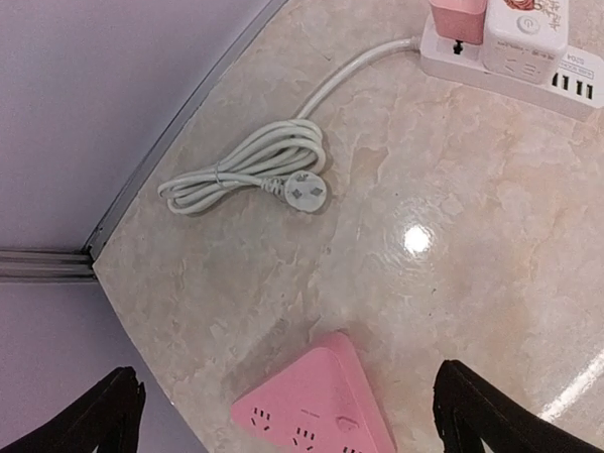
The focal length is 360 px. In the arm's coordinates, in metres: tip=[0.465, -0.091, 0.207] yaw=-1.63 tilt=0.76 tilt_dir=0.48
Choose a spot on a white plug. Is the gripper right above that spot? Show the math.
White plug: pixel (305, 188)
Spot straight below the gripper: (395, 310)
Error right in the image ≈ -0.065 m
Error up in the image ≈ 0.103 m
Image right, in the arm's axes = (cos(yaw), sin(yaw)) = (cos(-1.63), sin(-1.63)) = (-0.059, -0.998)
Image up, in the arm's axes = (-sin(yaw), cos(yaw)) = (0.998, -0.059)
Move = error right × image right + error up × image up = -0.065 × (-0.059, -0.998) + 0.103 × (0.998, -0.059) = (0.107, 0.059) m
Target = tip + move = (0.465, -0.091) + (0.107, 0.059) = (0.572, -0.032) m
Distance to move = √(0.107² + 0.059²) = 0.122 m
Lined up (within 0.02 m)? 0.122 ≥ 0.02, so no
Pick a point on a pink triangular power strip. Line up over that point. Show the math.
Pink triangular power strip: pixel (316, 407)
Spot straight below the gripper: (395, 310)
Error right in the image ≈ -0.055 m
Error up in the image ≈ -0.072 m
Image right, in the arm's axes = (cos(yaw), sin(yaw)) = (cos(-1.63), sin(-1.63)) = (-0.059, -0.998)
Image up, in the arm's axes = (-sin(yaw), cos(yaw)) = (0.998, -0.059)
Move = error right × image right + error up × image up = -0.055 × (-0.059, -0.998) + (-0.072) × (0.998, -0.059) = (-0.069, 0.059) m
Target = tip + move = (0.465, -0.091) + (-0.069, 0.059) = (0.396, -0.032) m
Distance to move = √((-0.069)² + 0.059²) = 0.091 m
Lined up before the move (within 0.02 m)? 0.091 ≥ 0.02, so no
